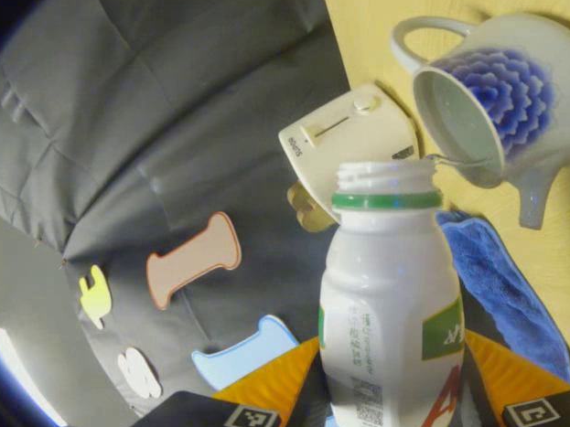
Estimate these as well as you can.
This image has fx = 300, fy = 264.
Query: What's the distance from my viewpoint to pixel <401, 135>? Tell me briefly.
Result: About 30.9 centimetres from the camera.
Query: How distant is pixel <383, 255> from pixel <186, 244>? Tell me briefly.
Result: Around 71.2 centimetres.
Query: How far are pixel <213, 53> and pixel <366, 224> from each other? Tell me briefly.
Result: Roughly 65.2 centimetres.
Query: Tell which is farther away: pixel <366, 224> or pixel <186, 244>. Tell me briefly.
Result: Pixel <186, 244> is further.
Query: please estimate depth for pixel <408, 104>
Tell me briefly.
Result: That's 30.5 centimetres.
